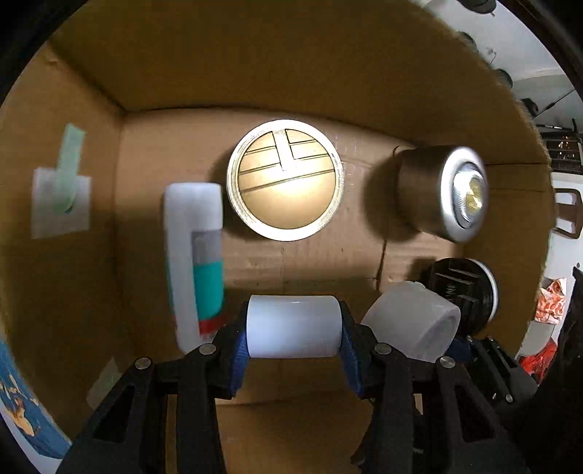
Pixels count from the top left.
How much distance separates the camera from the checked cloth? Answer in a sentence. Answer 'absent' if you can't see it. absent
At which pixel can you see a cardboard box, and how far away, in centimetres? Answer 'absent' if you can't see it. column 254, row 65, 7.4cm
Locate a gold round tin with one point. Answer 'absent' if you can't see it. column 285, row 179
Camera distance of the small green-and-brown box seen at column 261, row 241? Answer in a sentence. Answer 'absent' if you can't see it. absent
Work out how far the spot at pixel column 224, row 387 is from the spot at pixel column 376, row 315. Answer in a sentence. It comes to 8.2cm.
Can you tell how far the small white cylinder seen at column 294, row 330 is from the camera? Tell me briefly. Answer 'absent' if you can't see it. Around 9.3cm.
How far is the spot at pixel column 437, row 85 from me, looking through this camera? Answer in a sentence. I'd say 6.8cm.
What's the depth of the silver round tin seen at column 442, row 193 in this frame? Tell me briefly. Answer 'absent' if you can't see it. 10.5cm, roughly.
